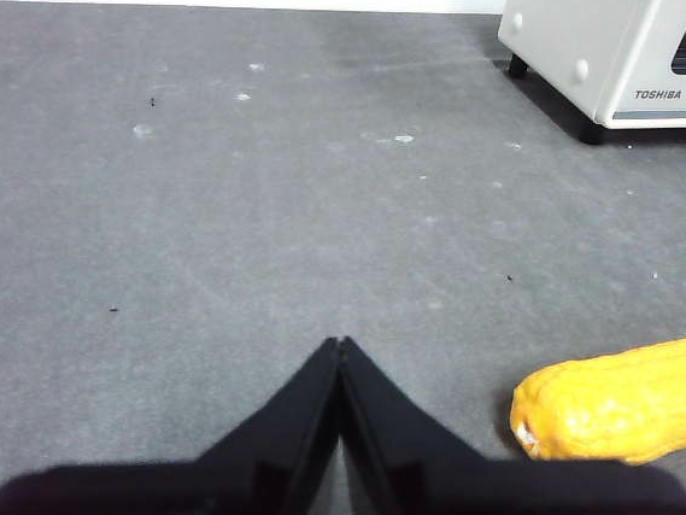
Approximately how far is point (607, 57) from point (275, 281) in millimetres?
312

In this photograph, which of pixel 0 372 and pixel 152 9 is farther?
pixel 152 9

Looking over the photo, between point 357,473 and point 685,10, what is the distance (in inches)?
16.48

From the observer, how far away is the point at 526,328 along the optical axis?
0.961 feet

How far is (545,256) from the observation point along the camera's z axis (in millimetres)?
343

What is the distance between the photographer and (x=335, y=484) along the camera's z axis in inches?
8.51

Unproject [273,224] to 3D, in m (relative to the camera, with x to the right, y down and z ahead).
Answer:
(-0.044, -0.020, 0.342)

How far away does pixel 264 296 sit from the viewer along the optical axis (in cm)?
29.3

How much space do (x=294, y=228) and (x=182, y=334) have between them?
0.341 feet

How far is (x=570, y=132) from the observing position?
18.91 inches

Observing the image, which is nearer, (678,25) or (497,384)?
(497,384)

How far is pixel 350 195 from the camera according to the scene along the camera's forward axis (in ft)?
1.23

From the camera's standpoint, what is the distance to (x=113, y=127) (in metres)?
0.42

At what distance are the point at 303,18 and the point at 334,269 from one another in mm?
461

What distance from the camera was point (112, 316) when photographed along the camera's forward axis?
0.894 feet

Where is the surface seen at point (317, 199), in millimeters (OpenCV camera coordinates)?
(-17, -39, 367)

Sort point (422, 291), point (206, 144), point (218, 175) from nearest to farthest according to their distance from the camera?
point (422, 291) → point (218, 175) → point (206, 144)

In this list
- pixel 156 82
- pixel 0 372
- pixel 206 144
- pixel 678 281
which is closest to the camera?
pixel 0 372

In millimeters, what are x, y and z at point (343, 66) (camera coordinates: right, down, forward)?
(0, -194, 555)

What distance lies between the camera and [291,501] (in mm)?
74

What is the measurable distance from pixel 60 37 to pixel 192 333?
16.96 inches

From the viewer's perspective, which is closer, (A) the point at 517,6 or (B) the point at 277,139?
(B) the point at 277,139

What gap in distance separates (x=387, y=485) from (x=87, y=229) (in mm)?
297
